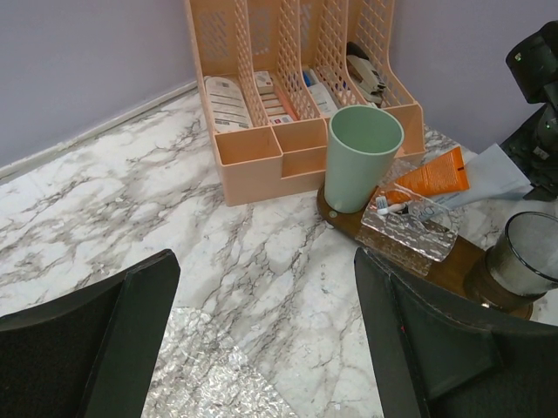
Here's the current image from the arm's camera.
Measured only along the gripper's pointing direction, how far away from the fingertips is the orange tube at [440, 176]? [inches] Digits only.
7.3

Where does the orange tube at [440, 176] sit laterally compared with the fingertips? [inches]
7.1 to the right

